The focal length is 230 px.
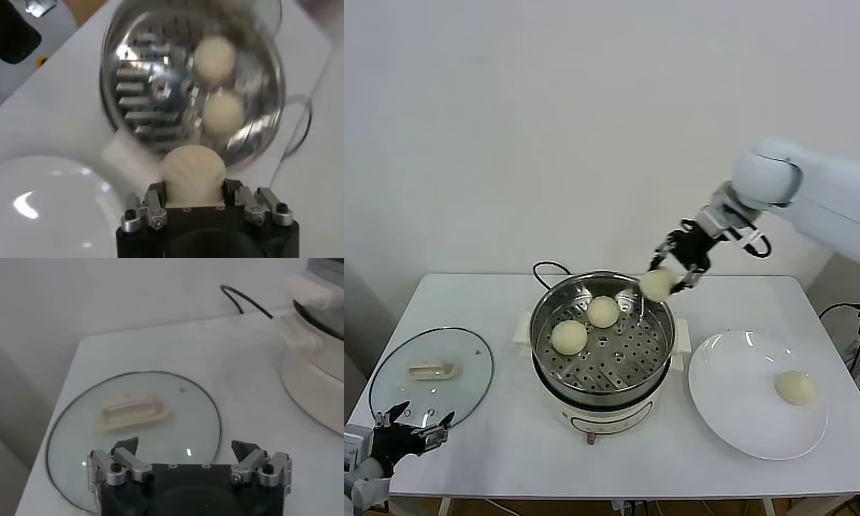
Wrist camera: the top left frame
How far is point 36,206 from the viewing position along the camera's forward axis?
0.433 m

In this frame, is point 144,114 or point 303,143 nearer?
point 144,114

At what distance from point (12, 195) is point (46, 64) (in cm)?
25.5

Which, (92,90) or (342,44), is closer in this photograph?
(92,90)

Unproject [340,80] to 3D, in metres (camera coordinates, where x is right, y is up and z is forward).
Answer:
(0.489, 0.142, 0.644)

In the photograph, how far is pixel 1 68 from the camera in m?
0.883

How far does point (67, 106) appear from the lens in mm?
479

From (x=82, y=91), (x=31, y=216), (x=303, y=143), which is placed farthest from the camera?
(x=303, y=143)

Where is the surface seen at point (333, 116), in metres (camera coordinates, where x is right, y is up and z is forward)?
(0.423, 0.034, 0.578)

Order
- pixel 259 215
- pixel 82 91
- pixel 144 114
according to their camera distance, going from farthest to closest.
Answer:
pixel 82 91, pixel 144 114, pixel 259 215

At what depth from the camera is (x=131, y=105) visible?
1.212 ft

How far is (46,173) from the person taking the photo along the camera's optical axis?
437 millimetres

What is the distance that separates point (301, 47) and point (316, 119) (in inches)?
9.69

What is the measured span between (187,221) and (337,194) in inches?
19.54

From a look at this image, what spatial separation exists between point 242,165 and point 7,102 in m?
0.438

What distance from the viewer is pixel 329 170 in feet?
1.658

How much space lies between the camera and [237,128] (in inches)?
15.65

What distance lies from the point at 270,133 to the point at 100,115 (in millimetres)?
341

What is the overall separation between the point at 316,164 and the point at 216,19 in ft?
1.327

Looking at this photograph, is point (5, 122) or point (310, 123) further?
point (310, 123)

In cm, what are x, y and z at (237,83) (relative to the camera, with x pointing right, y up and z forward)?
(12.8, 8.9, 44.5)

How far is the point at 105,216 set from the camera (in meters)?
0.465

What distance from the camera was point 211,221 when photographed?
0.491ft
